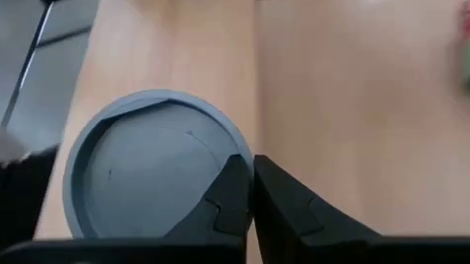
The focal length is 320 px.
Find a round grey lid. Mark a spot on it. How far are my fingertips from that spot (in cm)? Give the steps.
Where the fingertips would meet: pixel (252, 170), depth ≈ 10.9 cm
Round grey lid: pixel (155, 146), depth ≈ 11.3 cm
Ahead = object depth − fingertip depth = 11.3 − 10.9 = 0.4 cm
Right of the fingertips ≈ -3.4 cm
Down from the fingertips ≈ -0.8 cm
Distance = √(ahead² + right² + down²) = √(0.4² + (-3.4)² + (-0.8)²) = 3.5 cm
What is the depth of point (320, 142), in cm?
35.3
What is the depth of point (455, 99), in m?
0.318
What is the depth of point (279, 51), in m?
0.431
